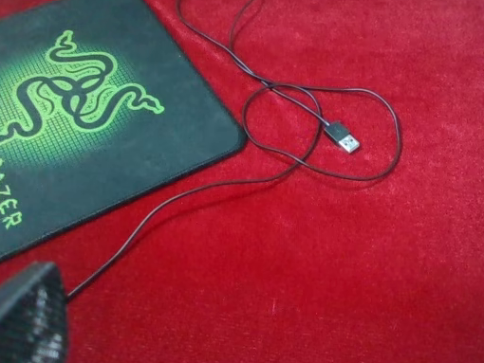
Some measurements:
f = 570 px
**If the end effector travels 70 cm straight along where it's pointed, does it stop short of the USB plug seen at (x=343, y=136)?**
no

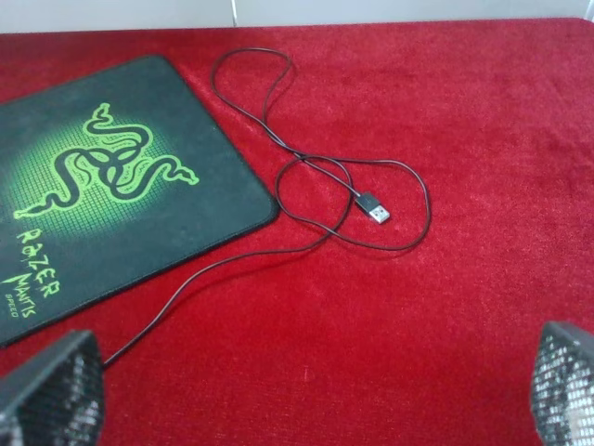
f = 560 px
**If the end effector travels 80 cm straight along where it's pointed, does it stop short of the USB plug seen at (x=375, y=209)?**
no

